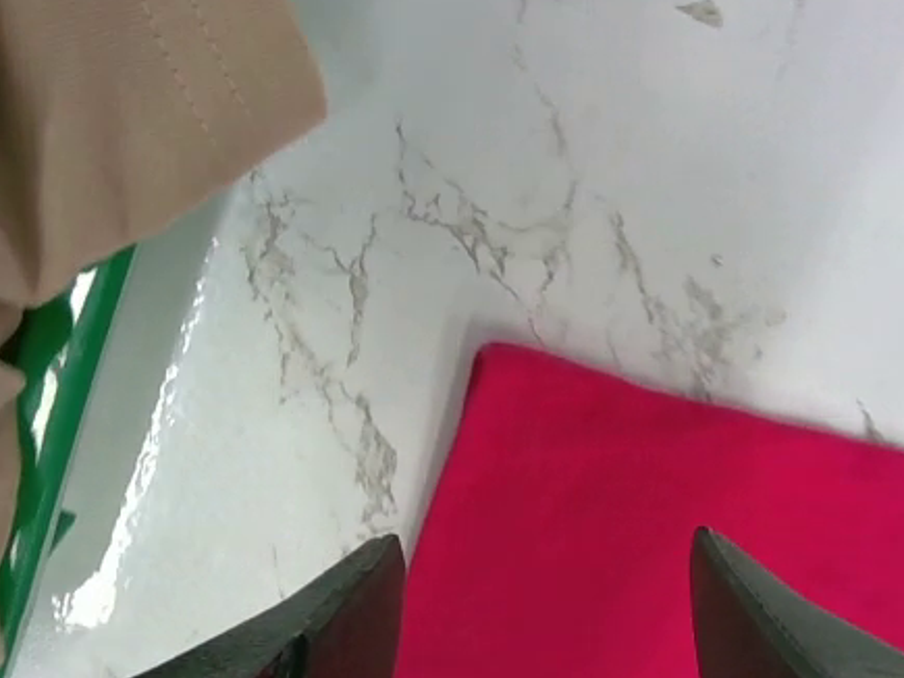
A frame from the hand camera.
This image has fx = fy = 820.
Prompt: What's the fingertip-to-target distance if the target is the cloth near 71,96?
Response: Roughly 0.101 m.

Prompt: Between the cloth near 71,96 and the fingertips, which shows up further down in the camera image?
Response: The fingertips.

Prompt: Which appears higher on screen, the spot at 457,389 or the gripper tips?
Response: The spot at 457,389.

